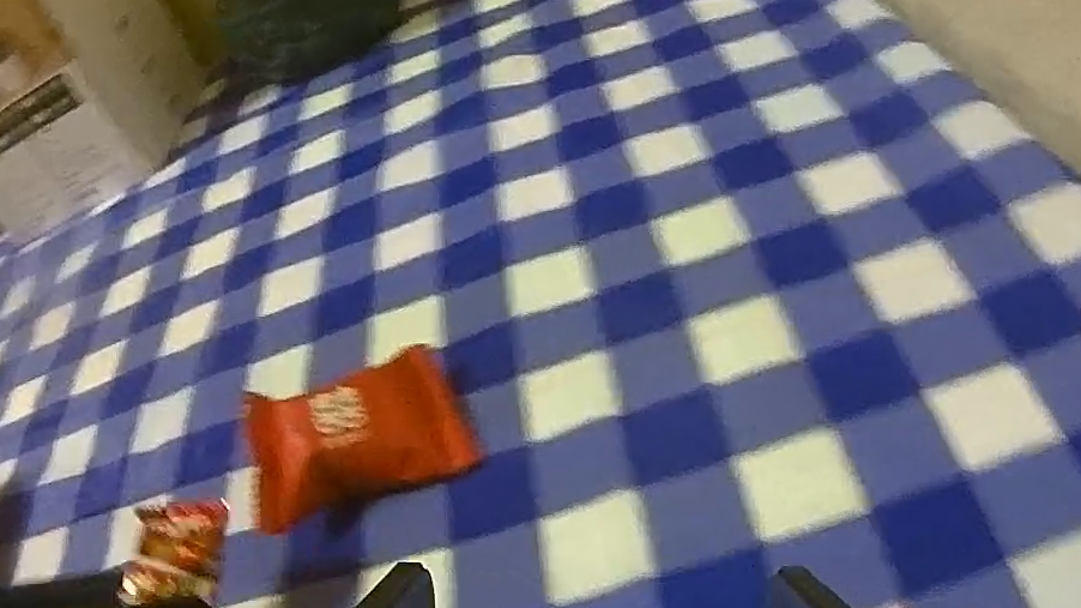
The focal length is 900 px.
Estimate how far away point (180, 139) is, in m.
0.517
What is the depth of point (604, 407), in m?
0.261
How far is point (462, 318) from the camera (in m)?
0.308
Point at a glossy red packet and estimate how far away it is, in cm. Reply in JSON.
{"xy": [391, 428], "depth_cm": 25.6}
